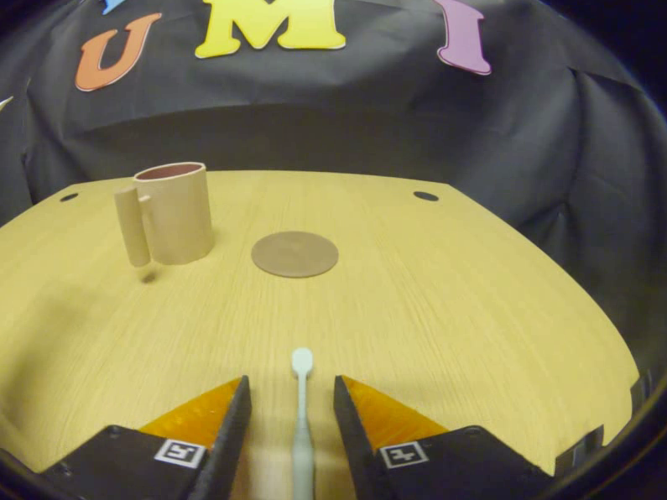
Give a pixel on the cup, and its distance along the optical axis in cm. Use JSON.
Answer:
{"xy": [170, 211], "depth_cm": 21.3}

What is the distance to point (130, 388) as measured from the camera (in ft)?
0.37

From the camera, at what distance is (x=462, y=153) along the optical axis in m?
0.57

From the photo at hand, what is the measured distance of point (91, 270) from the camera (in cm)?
20.5

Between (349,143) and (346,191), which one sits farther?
(349,143)

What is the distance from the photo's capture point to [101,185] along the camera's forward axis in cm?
49.7

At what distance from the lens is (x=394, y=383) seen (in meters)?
0.15

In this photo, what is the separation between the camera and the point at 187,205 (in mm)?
222

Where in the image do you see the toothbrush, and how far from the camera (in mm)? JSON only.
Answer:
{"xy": [302, 437], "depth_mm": 106}

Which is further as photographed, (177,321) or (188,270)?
(188,270)

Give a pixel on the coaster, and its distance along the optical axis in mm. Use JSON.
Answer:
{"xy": [294, 254], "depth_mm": 279}

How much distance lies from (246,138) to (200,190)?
382 millimetres

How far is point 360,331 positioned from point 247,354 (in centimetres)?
8.4

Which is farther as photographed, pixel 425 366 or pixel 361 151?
pixel 361 151

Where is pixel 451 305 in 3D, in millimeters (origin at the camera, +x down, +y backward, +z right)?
(56, -227, 111)

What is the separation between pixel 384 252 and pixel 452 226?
0.17 meters

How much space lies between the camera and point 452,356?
173 millimetres

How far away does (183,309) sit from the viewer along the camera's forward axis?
187mm

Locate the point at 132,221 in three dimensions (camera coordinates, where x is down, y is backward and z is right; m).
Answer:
(-0.030, -0.182, -0.170)

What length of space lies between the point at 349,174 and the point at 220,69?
0.42 m
